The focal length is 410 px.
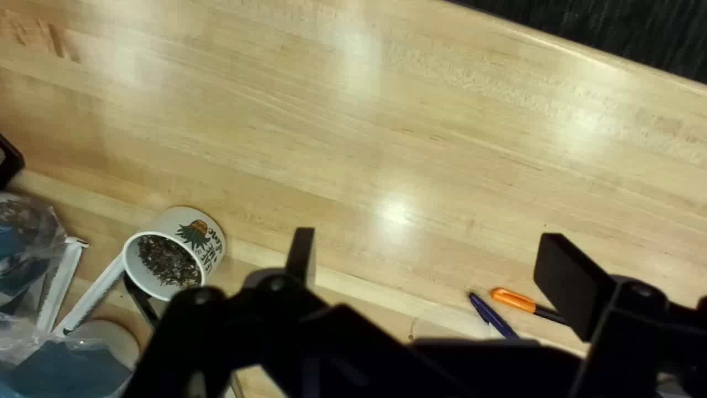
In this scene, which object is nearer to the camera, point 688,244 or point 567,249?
point 567,249

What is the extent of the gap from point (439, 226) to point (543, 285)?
217 mm

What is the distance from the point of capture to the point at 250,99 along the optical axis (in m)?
0.34

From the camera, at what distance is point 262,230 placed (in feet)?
1.32

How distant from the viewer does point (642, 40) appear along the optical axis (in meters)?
1.03

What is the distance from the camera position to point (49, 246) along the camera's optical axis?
421 millimetres

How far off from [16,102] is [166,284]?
0.22m

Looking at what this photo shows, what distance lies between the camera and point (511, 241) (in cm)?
36.8

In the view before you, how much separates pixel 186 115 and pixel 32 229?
20.7cm

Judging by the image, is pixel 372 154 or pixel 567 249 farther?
pixel 372 154

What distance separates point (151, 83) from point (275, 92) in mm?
112

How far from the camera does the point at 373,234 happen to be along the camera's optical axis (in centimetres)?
38.6

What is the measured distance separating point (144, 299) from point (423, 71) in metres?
0.37

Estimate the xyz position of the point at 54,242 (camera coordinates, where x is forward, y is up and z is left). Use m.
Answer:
(0.425, -0.044, 0.315)

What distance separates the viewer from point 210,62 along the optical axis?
1.096 feet

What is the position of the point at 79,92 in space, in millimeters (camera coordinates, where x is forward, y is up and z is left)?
(364, 97, 247)

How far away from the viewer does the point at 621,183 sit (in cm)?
32.9

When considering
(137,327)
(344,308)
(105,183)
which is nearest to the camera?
(344,308)

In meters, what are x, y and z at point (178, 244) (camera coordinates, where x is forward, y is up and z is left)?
(0.386, -0.042, 0.168)

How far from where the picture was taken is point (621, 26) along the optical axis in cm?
101.6

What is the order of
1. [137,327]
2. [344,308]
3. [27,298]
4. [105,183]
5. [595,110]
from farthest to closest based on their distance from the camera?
[137,327], [27,298], [105,183], [595,110], [344,308]

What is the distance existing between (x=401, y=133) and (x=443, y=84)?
51 millimetres

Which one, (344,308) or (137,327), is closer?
(344,308)
